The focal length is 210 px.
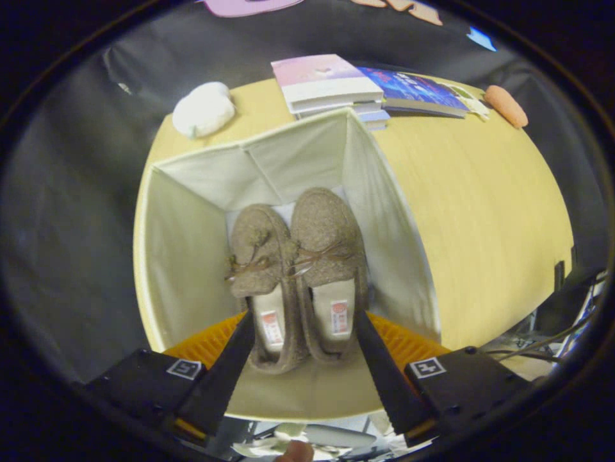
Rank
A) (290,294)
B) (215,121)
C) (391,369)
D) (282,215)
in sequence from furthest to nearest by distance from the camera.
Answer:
(215,121) > (282,215) > (290,294) > (391,369)

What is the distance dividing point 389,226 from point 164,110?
2.992ft

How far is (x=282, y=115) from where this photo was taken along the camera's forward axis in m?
0.38

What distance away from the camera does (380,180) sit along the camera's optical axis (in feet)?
0.47

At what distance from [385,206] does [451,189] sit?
239 mm

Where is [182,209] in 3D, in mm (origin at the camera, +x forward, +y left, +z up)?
(203, 138, 29)

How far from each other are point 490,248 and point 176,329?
0.43 metres

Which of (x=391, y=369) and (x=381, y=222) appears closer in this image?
(x=391, y=369)

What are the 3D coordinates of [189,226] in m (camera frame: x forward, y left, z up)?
(0.209, 0.131, 0.007)

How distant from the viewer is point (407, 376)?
0.198ft

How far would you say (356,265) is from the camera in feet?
0.73

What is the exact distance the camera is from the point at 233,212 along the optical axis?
0.30 meters

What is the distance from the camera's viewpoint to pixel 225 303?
0.756 ft

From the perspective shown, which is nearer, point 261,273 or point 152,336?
point 261,273

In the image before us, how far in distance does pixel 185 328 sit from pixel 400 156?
1.329 feet

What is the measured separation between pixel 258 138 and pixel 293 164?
2.31 inches

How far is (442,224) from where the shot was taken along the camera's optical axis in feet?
0.90

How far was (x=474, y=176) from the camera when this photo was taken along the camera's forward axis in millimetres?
292

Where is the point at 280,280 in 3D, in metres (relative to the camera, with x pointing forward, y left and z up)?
(0.228, 0.030, -0.063)

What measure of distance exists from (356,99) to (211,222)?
1.013ft

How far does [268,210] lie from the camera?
0.27 meters

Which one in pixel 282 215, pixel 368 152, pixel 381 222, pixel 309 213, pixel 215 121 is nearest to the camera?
pixel 368 152
